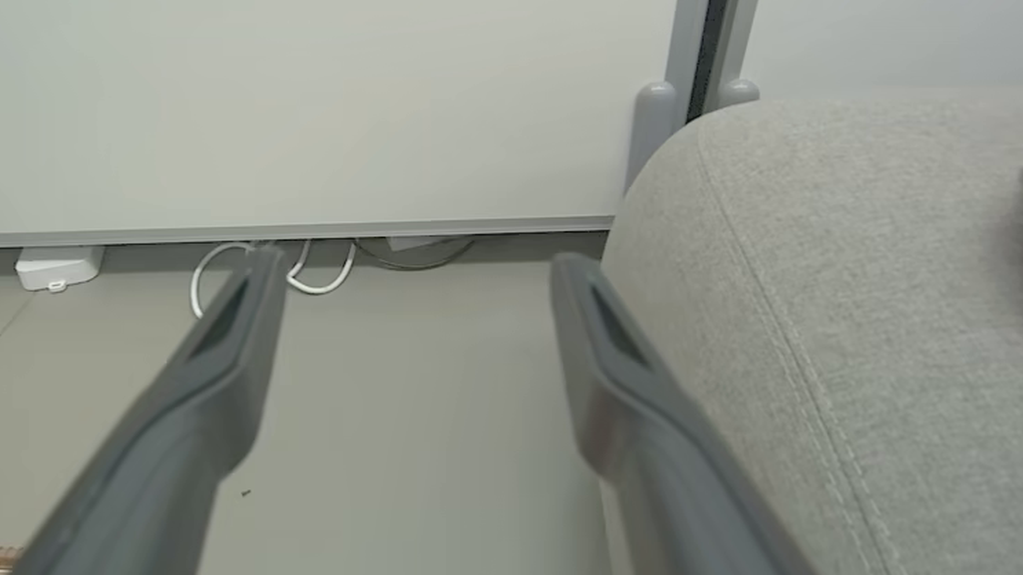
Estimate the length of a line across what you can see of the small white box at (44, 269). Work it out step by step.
True size: about 9.9 cm
Edge pixels: (15, 270), (98, 268)
Size in pixels = sqrt((98 - 15)^2 + (270 - 268)^2) = 83 px
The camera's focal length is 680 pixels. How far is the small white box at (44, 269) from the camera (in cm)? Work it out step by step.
Distance from the camera = focal length * true size / size in pixels = 680 * 9.9 / 83 = 81.1 cm
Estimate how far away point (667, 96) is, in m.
0.68
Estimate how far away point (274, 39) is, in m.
0.66
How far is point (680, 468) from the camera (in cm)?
6.8
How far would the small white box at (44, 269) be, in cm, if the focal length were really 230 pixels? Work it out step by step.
Distance from the camera = focal length * true size / size in pixels = 230 * 9.9 / 83 = 27.4 cm
